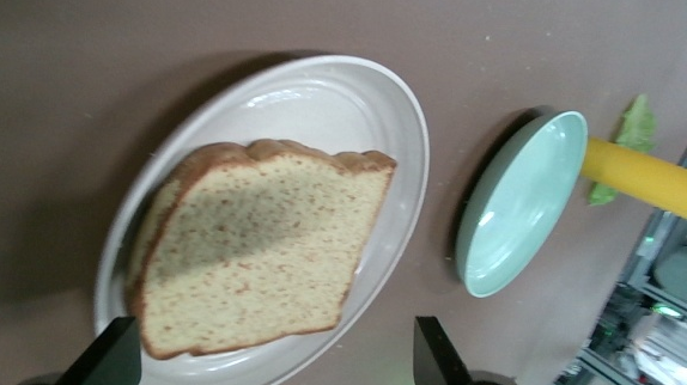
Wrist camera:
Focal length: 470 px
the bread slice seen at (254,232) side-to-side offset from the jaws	0.6 inches left
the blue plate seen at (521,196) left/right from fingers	9.1 inches right
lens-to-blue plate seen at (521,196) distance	19.0 inches
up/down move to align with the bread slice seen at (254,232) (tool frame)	0.6 inches up
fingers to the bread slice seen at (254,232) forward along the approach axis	2.6 inches
